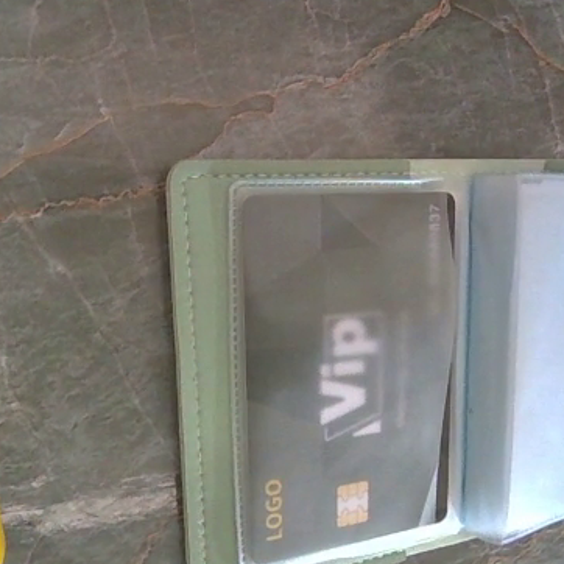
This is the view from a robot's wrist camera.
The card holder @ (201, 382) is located 49 mm from the end effector's fingertips.
